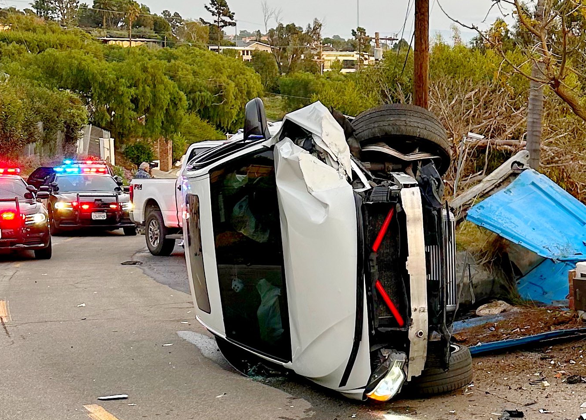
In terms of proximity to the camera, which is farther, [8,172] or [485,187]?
[8,172]

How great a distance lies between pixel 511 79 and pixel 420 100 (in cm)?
700

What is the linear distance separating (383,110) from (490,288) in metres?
4.01

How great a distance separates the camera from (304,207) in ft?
20.8

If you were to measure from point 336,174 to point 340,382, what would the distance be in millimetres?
1500

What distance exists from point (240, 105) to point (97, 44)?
1274 centimetres

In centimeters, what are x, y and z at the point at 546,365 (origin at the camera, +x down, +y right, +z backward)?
(138, 225, -787)

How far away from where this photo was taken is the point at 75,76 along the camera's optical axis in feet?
202

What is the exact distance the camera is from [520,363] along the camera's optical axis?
8.04m

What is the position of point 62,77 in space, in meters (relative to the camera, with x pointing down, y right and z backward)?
(-9.00, -15.72, -61.29)

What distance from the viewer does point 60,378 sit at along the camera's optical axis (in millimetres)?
7875

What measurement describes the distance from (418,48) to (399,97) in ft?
47.2

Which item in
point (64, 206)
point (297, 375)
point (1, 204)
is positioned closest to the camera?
point (297, 375)

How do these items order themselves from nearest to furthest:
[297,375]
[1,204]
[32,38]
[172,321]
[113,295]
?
[297,375]
[172,321]
[113,295]
[1,204]
[32,38]

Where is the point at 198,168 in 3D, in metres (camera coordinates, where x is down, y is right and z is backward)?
(-0.38, -0.86, -8.12)

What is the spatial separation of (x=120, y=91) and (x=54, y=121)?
9024mm

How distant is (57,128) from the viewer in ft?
177

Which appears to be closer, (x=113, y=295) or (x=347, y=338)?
(x=347, y=338)

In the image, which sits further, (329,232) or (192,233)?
(192,233)

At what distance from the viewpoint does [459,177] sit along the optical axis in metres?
16.3

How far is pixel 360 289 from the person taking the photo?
6.01 meters

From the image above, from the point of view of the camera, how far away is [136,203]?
19.6 metres

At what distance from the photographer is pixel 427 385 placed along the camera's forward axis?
6.73 meters
